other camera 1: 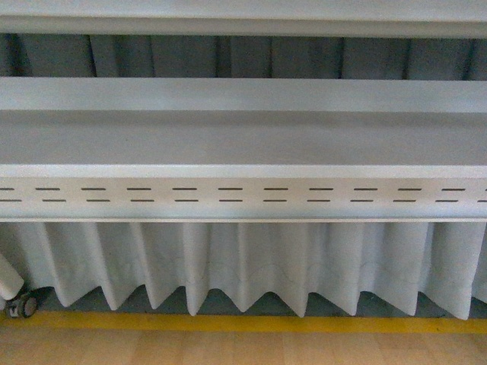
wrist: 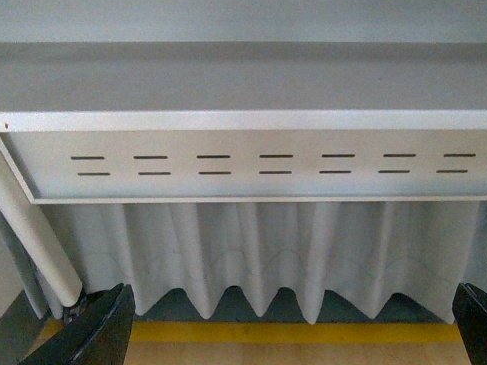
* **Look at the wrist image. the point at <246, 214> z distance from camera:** 71.4 cm
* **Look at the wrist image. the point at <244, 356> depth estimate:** 72.1 cm
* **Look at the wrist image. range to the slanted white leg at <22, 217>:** 60.4 cm
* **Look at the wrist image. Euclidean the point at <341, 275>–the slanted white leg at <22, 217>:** 56.3 cm
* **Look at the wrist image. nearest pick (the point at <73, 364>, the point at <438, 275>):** the point at <73, 364>
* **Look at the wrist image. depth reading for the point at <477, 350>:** 8.6 cm
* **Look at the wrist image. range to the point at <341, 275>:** 76.4 cm
